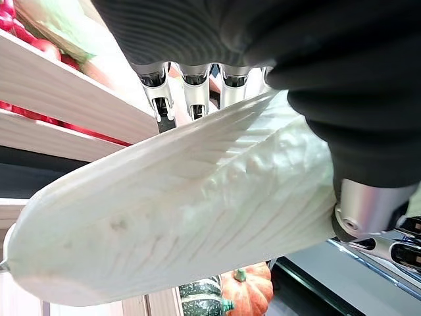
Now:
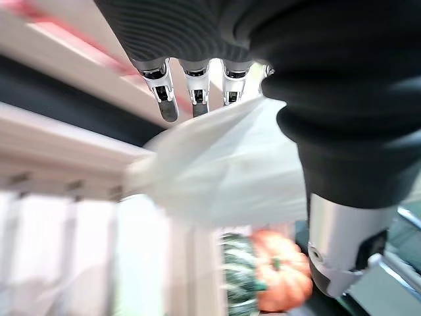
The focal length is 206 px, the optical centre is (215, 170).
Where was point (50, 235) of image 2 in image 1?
out of view
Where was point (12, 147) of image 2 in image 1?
out of view
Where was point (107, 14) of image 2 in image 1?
on the gripper
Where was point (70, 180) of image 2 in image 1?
out of view
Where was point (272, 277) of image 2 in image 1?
[236, 290]
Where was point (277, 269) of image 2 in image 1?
[241, 280]
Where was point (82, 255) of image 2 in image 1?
out of view
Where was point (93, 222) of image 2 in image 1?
[15, 299]
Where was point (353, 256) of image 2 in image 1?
on the gripper
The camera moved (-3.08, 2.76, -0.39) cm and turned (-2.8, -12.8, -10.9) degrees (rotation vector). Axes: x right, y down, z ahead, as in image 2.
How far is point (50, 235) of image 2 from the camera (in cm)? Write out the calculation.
In image 1: out of view, so can't triangulate
Depth: about 32.1 cm
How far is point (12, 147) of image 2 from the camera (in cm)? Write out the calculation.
In image 1: out of view, so can't triangulate
Depth: about 29.8 cm
